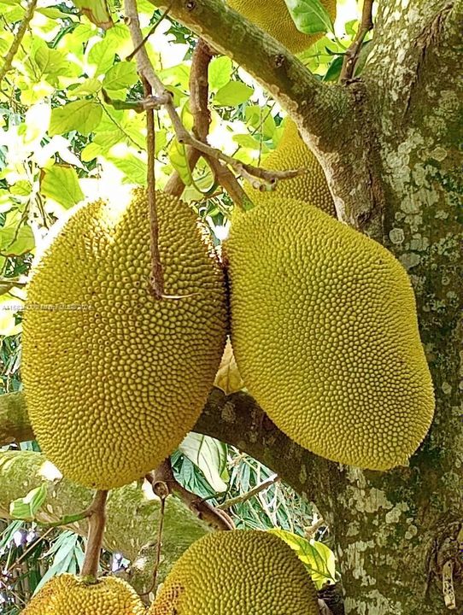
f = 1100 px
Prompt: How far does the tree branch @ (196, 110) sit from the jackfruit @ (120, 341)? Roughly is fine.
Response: 0.4 meters.

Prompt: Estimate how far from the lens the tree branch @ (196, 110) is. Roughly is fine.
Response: 1.6 meters.

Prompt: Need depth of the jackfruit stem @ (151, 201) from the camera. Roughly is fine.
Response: 1.2 meters.

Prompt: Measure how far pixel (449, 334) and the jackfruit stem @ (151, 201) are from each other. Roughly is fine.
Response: 0.5 meters.

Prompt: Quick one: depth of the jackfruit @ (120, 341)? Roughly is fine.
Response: 1.4 meters.

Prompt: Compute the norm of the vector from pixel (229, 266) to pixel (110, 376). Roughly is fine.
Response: 0.2 meters.

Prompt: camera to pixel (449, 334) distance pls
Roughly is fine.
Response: 1.5 meters.

